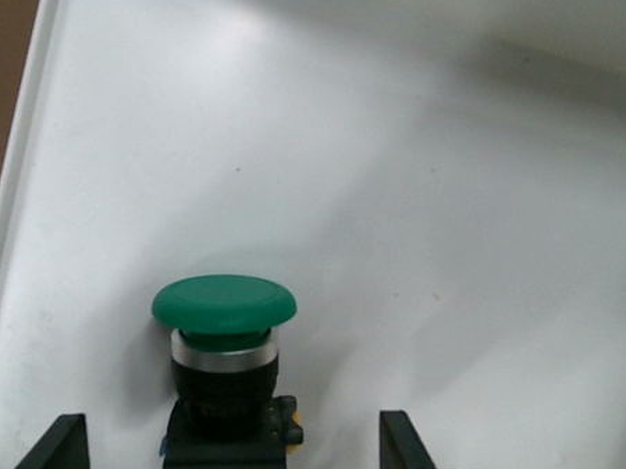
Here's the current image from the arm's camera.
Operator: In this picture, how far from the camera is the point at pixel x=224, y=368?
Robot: It's roughly 5.4 in from the lens.
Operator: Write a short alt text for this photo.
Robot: A green push button on a black base between two open gripper fingers, against a white surface.
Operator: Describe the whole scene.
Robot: A green mushroom-style push button with a silver collar and a black base sits against a plain white surface. Two dark gripper fingers poke in at the bottom edge. The white surface has soft shadows and a few small specks, with a strip of brown at the upper left.
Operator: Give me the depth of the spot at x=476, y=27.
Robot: It's roughly 6.5 in from the lens.
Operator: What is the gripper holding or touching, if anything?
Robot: The gripper doesn't appear to be holding anything; its fingers are apart.
